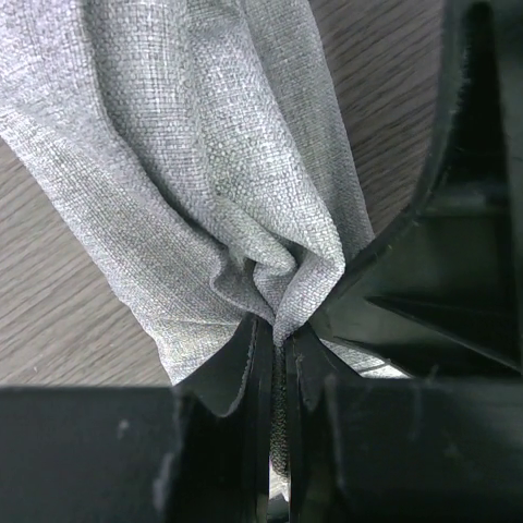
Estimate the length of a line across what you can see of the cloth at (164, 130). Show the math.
Real size ≈ 9.3 cm
Edges: (57, 208), (314, 23)
Apparent size = sqrt((314 - 57)^2 + (208 - 23)^2) = 317 px
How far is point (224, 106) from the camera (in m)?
0.111
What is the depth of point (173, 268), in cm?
14.0
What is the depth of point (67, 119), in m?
0.115
